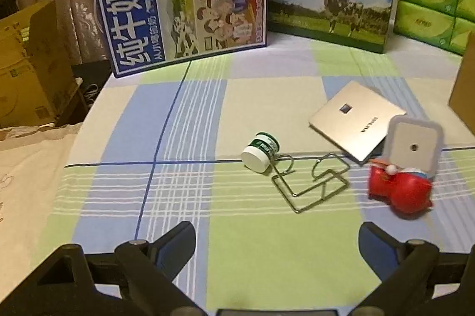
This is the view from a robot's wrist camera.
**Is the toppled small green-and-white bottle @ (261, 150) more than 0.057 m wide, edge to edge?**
nope

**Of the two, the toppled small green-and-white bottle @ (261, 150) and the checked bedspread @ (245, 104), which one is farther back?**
the checked bedspread

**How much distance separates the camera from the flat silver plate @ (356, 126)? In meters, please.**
0.355 m

